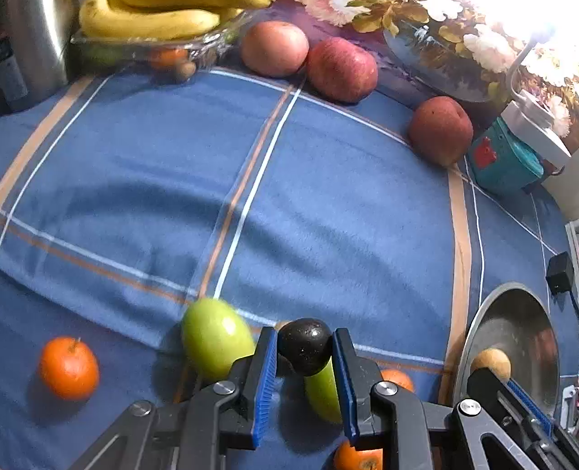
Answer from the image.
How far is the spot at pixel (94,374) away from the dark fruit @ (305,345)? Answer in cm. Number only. 12.2
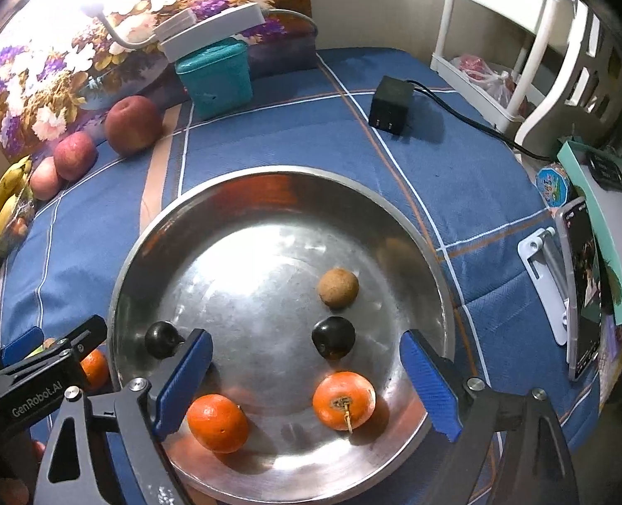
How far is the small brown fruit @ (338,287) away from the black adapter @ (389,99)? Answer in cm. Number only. 18.6
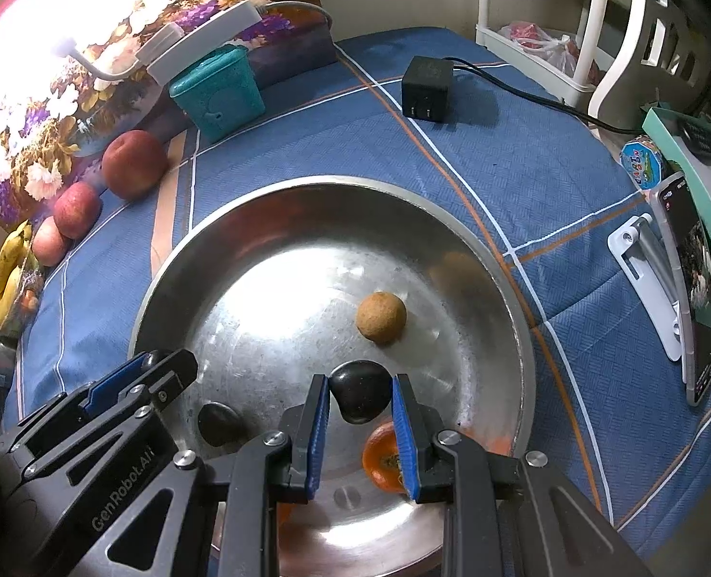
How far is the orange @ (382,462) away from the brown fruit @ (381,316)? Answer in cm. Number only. 6.8
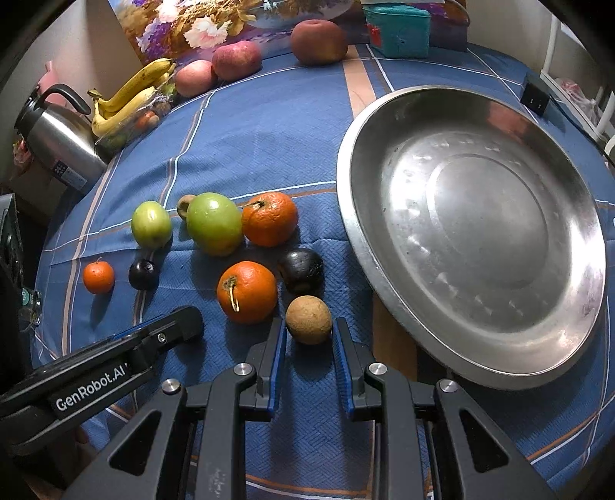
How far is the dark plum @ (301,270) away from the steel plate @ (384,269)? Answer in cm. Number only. 4.5
